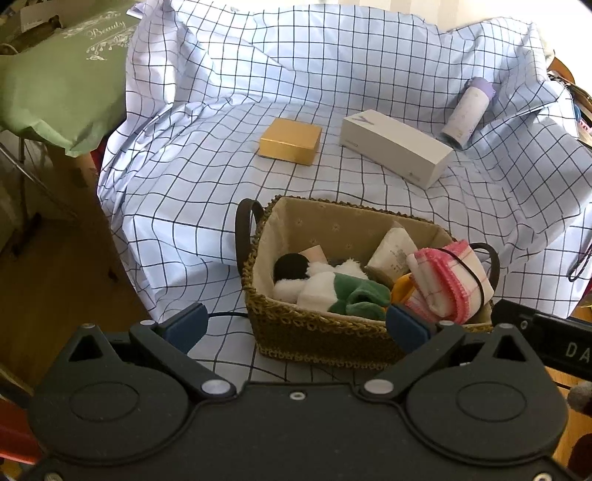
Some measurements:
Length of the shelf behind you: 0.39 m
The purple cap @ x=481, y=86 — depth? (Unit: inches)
17.3

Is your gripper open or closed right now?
My gripper is open.

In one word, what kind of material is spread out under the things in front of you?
Cloth

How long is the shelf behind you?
The shelf behind me is 0.39 m long.

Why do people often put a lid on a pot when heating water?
A lid keeps the heat in, so the water boils sooner.

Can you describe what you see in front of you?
I see a basket holding a plush toy and other soft items on a checked cloth, with two boxes and a purple-capped container behind it and my gripper in the foreground.

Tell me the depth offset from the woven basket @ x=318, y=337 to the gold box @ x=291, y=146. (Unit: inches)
7.9

